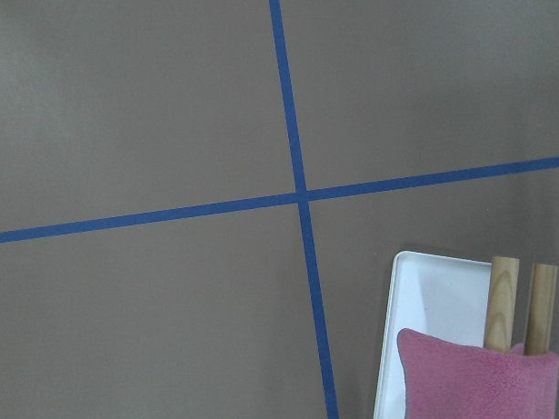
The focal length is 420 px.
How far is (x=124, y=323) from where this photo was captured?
38.9 cm

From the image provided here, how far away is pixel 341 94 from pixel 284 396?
285 mm

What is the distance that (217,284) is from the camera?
391 mm

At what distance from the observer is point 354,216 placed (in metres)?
0.394

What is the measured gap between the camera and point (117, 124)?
0.411m

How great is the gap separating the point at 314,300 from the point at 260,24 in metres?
0.272

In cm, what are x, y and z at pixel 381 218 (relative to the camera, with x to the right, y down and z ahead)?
(9.4, 0.8, 39.3)

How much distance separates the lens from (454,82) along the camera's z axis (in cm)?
40.5

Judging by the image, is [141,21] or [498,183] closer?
[498,183]

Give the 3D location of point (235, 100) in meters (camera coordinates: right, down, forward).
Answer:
(-0.042, -0.106, 0.409)

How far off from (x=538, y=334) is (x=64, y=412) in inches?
15.50

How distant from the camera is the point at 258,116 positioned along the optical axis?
407mm

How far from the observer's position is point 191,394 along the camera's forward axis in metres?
0.381

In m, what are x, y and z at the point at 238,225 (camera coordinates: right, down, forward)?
(-0.038, 0.015, 0.396)

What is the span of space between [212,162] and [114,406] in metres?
0.241

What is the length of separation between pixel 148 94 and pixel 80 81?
70mm

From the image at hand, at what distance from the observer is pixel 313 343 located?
15.05 inches

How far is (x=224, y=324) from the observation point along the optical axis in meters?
0.386

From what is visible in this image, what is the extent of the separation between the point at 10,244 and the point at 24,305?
0.060 m

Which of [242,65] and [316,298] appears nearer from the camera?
[316,298]

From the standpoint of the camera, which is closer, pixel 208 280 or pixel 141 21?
pixel 208 280
